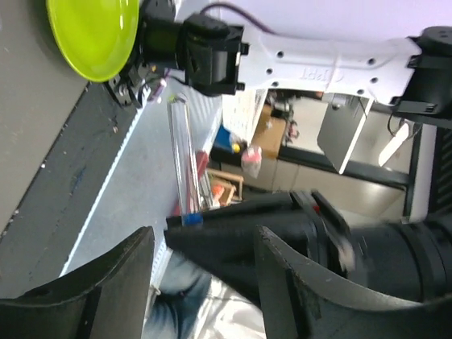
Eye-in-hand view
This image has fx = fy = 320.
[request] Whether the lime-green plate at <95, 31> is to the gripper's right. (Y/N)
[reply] N.
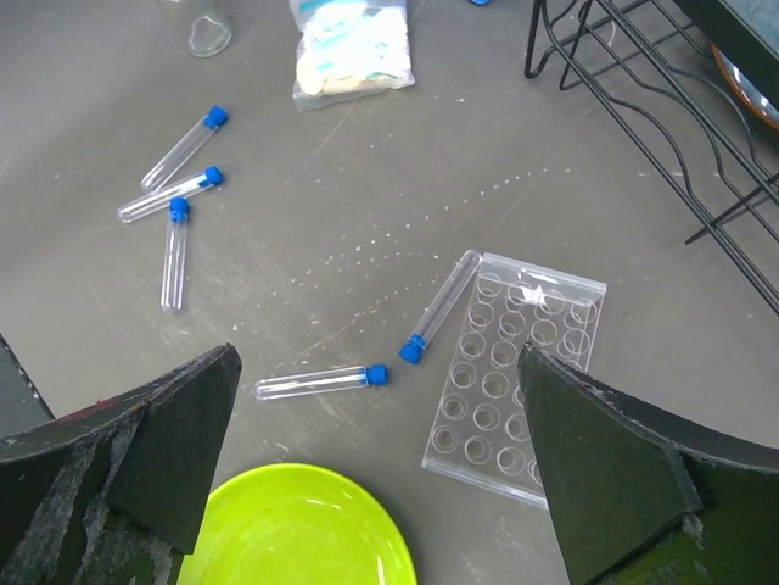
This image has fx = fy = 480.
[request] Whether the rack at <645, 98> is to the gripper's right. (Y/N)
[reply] Y.
